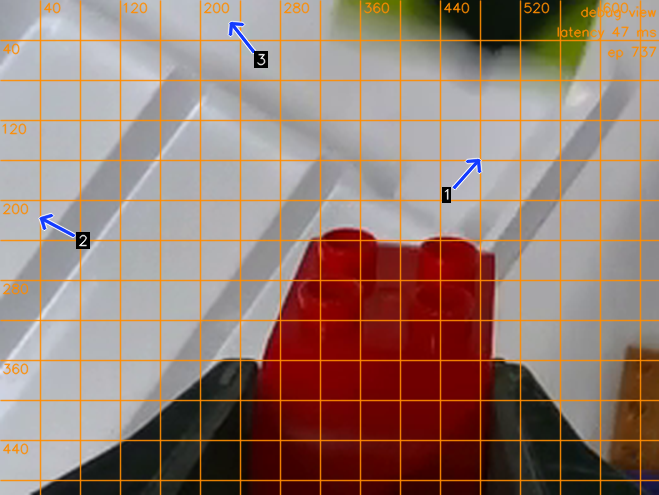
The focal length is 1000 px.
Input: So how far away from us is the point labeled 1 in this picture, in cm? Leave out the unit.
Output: 42.2
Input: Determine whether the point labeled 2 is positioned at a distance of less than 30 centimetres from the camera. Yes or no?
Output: No.
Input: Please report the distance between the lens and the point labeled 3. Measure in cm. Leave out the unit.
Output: 47.2
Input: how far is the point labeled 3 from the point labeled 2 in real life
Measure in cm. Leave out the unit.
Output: 12.5
